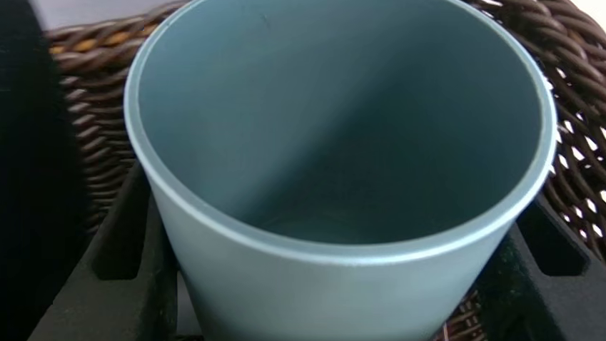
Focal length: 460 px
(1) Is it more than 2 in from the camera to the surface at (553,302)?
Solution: yes
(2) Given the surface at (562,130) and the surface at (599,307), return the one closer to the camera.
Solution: surface at (599,307)
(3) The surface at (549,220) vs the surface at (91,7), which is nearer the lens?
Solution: surface at (549,220)
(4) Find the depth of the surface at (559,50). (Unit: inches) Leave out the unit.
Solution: 5.7
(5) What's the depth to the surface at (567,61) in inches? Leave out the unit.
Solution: 5.7
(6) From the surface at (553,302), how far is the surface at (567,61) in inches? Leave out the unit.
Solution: 3.7
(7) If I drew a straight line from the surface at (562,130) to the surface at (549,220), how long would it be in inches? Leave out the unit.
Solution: 2.8
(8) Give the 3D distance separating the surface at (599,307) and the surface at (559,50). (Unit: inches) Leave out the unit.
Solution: 3.8
